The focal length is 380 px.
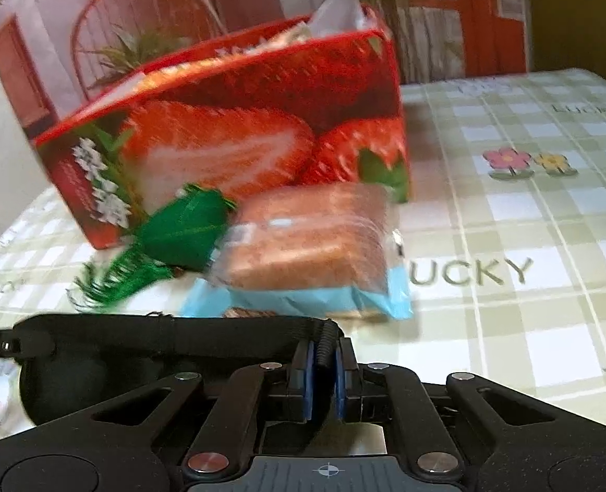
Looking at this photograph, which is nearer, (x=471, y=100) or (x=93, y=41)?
(x=471, y=100)

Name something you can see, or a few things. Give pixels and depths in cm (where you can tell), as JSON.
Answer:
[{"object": "green tasselled sachet", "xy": [186, 226], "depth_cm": 25.8}, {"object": "red strawberry box", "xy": [249, 138], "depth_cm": 25.9}, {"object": "wrapped bread", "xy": [306, 242], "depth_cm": 20.9}, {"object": "green checked tablecloth", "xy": [577, 216], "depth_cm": 21.8}, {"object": "black eye mask", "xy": [160, 336]}]

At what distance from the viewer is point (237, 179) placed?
0.923 feet

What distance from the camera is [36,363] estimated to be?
0.588 feet

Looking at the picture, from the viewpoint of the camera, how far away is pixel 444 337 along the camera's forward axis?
0.184 m

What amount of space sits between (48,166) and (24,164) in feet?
3.315

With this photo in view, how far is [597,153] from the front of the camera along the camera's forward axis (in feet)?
0.873

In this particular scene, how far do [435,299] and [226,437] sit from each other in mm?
167

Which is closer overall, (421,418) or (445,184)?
(421,418)

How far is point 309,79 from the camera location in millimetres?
227

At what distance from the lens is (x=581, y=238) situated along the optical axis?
0.203 metres

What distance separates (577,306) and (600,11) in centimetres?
58.3

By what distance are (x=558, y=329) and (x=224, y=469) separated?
0.588 feet

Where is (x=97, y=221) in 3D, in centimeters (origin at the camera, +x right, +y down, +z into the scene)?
(-19.2, -2.4, 32.8)

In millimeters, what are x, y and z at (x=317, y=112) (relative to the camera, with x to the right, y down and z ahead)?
(9, -86, 242)

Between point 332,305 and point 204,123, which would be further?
point 204,123

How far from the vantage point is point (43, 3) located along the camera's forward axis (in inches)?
24.21

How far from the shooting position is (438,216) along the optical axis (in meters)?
0.261
